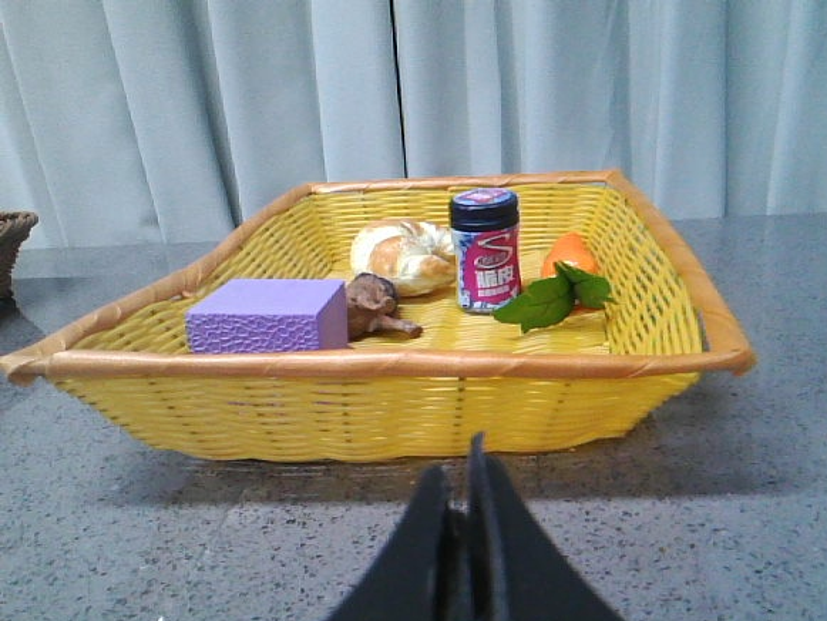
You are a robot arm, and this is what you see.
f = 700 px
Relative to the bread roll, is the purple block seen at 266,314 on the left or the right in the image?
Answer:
Left
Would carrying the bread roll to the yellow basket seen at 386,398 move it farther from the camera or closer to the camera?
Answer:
Closer
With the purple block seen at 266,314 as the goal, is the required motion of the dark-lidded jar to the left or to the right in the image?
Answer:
Left
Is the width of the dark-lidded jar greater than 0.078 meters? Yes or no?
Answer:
No
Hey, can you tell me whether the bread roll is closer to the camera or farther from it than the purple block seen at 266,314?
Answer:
Farther
